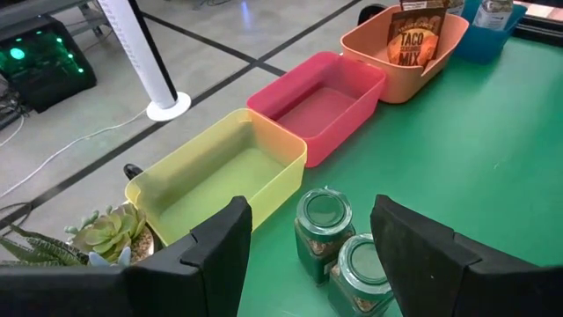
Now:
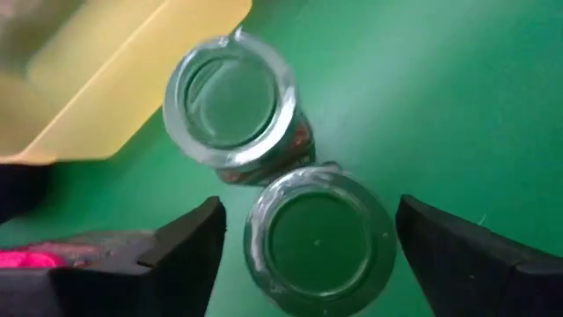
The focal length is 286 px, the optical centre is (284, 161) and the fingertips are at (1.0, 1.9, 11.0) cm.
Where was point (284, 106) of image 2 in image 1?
[347, 216]
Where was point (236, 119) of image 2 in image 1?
[325, 217]
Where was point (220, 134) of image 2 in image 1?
[317, 221]
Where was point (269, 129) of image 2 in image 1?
[339, 224]
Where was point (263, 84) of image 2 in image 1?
[338, 206]
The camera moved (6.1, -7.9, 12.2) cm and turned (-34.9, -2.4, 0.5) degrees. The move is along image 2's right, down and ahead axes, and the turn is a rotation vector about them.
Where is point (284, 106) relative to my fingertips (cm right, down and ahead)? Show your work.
In image 1: (347, 216)
Lens distortion: small
Without the rotation = (347, 216) rotated by (34.9, 2.4, -0.5) degrees = (365, 32)
Disparity in x = 365 − 284 = 81 px
Pixels from centre = 365 − 284 = 81 px
Depth = (focal length × move right − pixels from centre × move ahead) ÷ disparity = (286 × 6.1 − 81 × 12.2) ÷ 81 = (1744.6 − 988.2) ÷ 81 = 756.4 ÷ 81 = 9.3 cm
Right of the camera = (x − centre x) × depth ÷ focal length = (284 − 284) × 9.3 ÷ 286 = 0.0 cm
Down from the camera = (y − centre y) × depth ÷ focal length = (106 − 161) × 9.3 ÷ 286 = -1.8 cm
From the fingertips = (right, down, depth) − fingertips = (0.0, -1.8, 9.3) − (1.0, 1.9, 11.0) = (-1.0, -3.7, -1.7) cm
Is that point where the fingertips would close? no
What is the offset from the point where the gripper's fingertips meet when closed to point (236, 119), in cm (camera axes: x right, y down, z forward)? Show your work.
In image 1: (325, 217)
Lens distortion: small
Without the rotation = (325, 217) rotated by (34.9, 2.4, -0.5) degrees = (341, 34)
Disparity in x = 341 − 236 = 105 px
Pixels from centre = 341 − 284 = 57 px
Depth = (focal length × move right − pixels from centre × move ahead) ÷ disparity = (286 × 6.1 − 57 × 12.2) ÷ 105 = (1744.6 − 695.4) ÷ 105 = 1049.2 ÷ 105 = 10.0 cm
Right of the camera = (x − centre x) × depth ÷ focal length = (236 − 284) × 10.0 ÷ 286 = -1.7 cm
Down from the camera = (y − centre y) × depth ÷ focal length = (119 − 161) × 10.0 ÷ 286 = -1.5 cm
From the fingertips = (right, down, depth) − fingertips = (-1.7, -1.5, 10.0) − (1.0, 1.9, 11.0) = (-2.7, -3.4, -1.0) cm
Is that point where the fingertips would close? no
